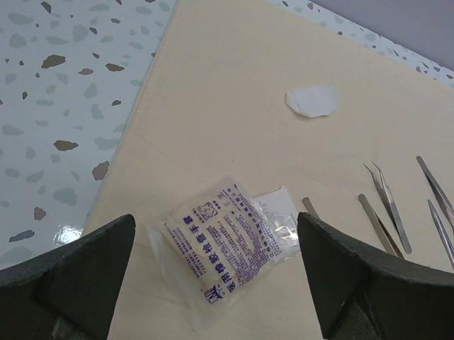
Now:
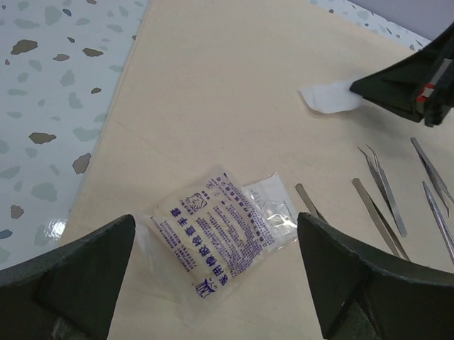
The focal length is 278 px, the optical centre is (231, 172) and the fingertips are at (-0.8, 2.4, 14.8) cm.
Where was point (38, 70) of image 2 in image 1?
[65, 83]
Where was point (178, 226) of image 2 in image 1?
[190, 233]
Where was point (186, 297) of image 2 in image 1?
[194, 302]
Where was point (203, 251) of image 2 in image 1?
[212, 258]
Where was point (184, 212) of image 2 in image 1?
[196, 220]
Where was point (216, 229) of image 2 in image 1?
[225, 238]
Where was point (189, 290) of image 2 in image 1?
[197, 295]
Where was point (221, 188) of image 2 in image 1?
[231, 199]
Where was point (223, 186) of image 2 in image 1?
[233, 197]
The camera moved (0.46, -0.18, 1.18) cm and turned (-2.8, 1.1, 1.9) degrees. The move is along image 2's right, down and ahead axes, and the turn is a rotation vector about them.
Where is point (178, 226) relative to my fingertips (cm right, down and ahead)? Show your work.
Match in image 1: (190, 233)
Lens distortion: small
Corrected for the turn = (190, 233) rotated by (2.8, -1.1, -1.9) degrees = (187, 220)
Parallax in x = 187 - 178 = 9 px, too small to triangulate
Estimated depth: about 21.2 cm
Right of the camera = (x - centre x) * depth / focal length = (178 - 231) * 21.2 / 278 = -4.0 cm
Down from the camera = (y - centre y) * depth / focal length = (226 - 172) * 21.2 / 278 = 4.1 cm
From the fingertips = (right, down, depth) - fingertips = (-4.0, 4.1, 21.2) - (-0.8, 2.4, 14.8) = (-3.2, 1.7, 6.4) cm
Between the fingers? no
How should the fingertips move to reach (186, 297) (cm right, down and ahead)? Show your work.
Match in image 1: (194, 302)
Lens distortion: small, but the shift is too small to rely on once the turn is undone
Estimated depth: about 21.2 cm
Right of the camera = (x - centre x) * depth / focal length = (186 - 231) * 21.2 / 278 = -3.4 cm
Down from the camera = (y - centre y) * depth / focal length = (297 - 172) * 21.2 / 278 = 9.5 cm
From the fingertips = (right, down, depth) - fingertips = (-3.4, 9.5, 21.2) - (-0.8, 2.4, 14.8) = (-2.6, 7.1, 6.4) cm
Between the fingers? no
